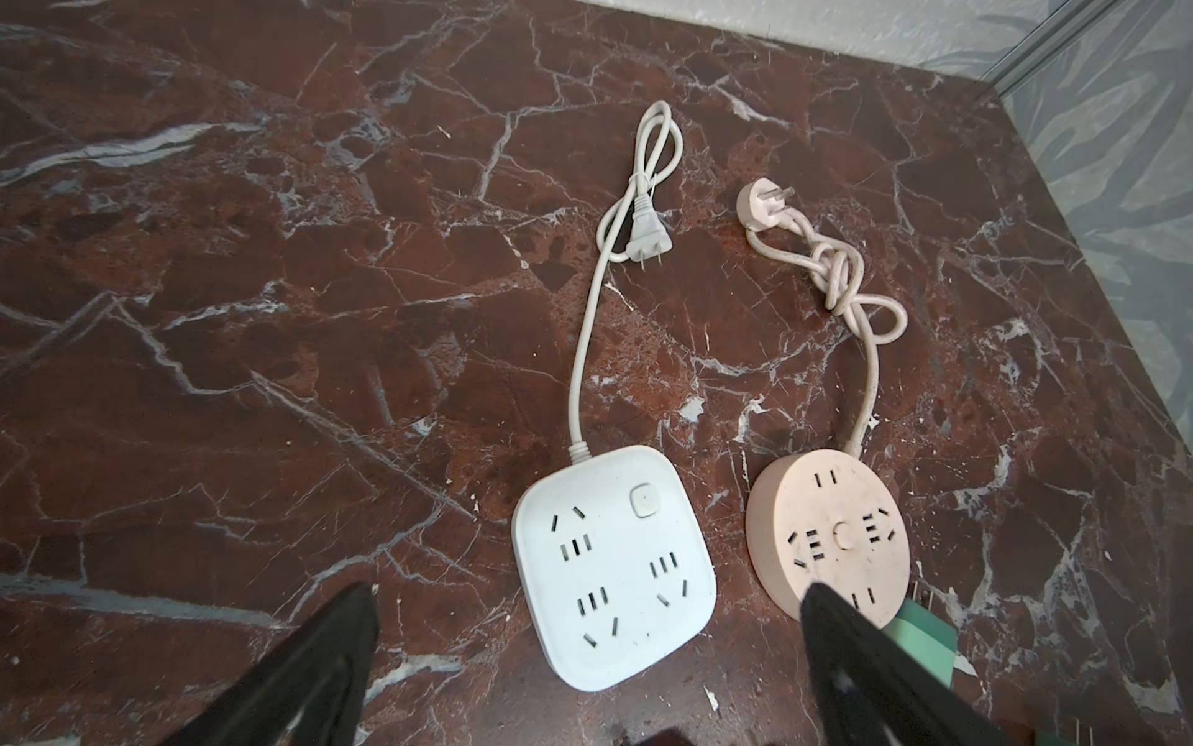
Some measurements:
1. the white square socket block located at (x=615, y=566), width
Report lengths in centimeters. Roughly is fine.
10
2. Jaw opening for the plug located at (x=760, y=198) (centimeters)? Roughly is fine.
4
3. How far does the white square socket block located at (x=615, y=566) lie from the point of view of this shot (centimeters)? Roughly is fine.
22
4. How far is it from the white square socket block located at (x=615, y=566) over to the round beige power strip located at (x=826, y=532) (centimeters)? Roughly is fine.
14
